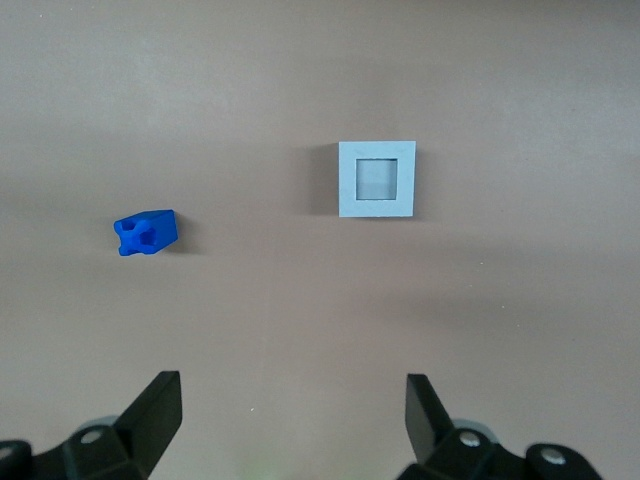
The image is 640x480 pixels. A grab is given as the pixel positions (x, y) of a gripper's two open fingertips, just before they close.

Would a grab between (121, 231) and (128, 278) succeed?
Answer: No

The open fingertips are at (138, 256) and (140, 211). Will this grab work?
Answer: Yes

